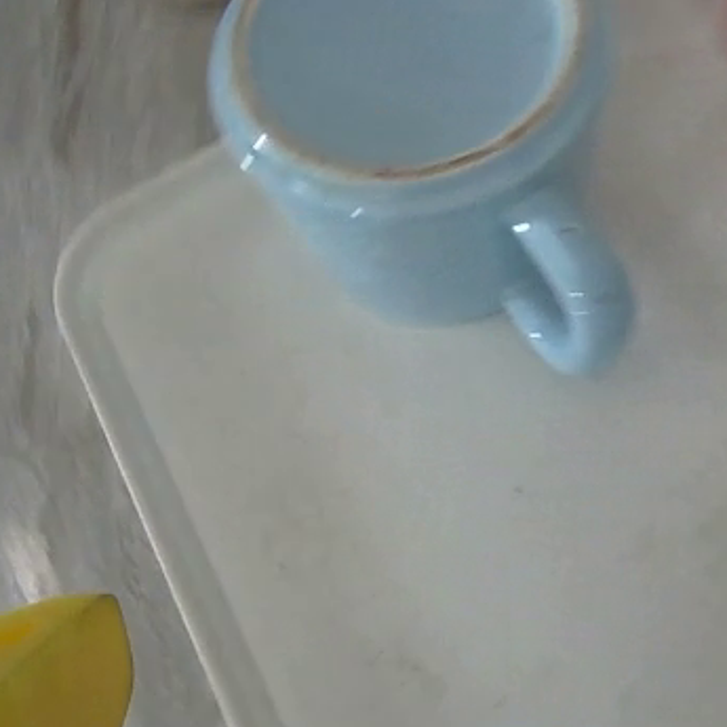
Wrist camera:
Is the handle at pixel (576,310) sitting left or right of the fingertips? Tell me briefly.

Should be right.

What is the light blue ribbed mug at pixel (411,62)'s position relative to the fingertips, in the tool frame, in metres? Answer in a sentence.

The move is 0.009 m to the left, 0.042 m up and 0.142 m forward.

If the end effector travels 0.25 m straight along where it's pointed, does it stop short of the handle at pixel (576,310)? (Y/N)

N

